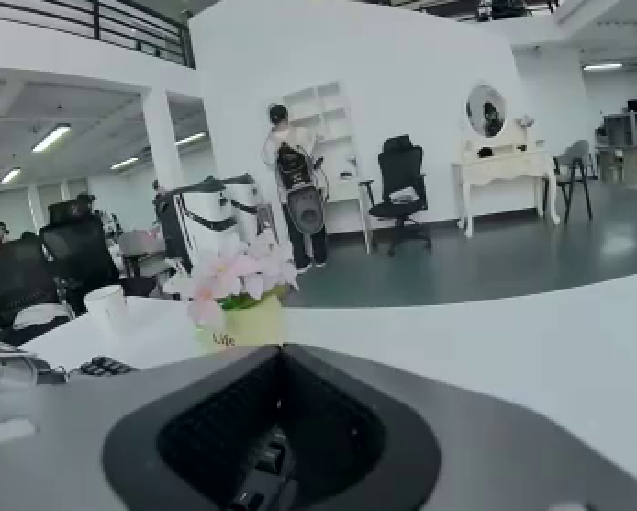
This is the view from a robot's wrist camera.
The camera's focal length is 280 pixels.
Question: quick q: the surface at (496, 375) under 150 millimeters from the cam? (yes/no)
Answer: No

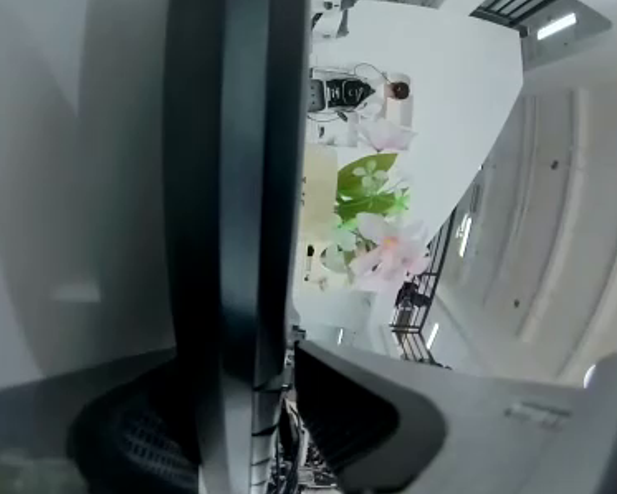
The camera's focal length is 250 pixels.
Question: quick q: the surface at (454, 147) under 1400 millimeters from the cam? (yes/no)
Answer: No

